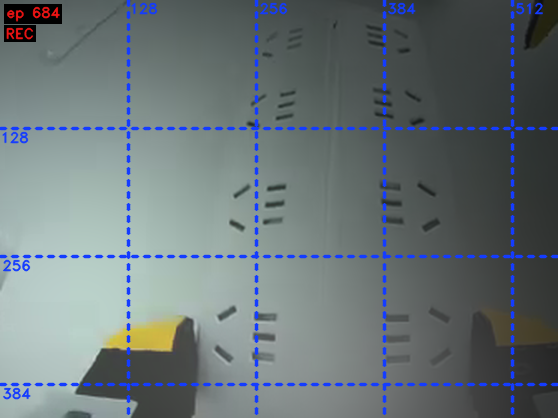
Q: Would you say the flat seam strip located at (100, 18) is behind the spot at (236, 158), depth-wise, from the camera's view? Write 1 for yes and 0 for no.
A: 1
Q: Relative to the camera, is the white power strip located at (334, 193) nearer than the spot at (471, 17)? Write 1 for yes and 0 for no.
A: 1
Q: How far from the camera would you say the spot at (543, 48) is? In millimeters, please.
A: 168mm.
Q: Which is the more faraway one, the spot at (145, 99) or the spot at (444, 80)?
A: The spot at (145, 99).
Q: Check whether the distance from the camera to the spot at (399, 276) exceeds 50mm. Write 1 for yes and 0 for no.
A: 1
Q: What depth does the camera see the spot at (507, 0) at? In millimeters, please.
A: 195mm.
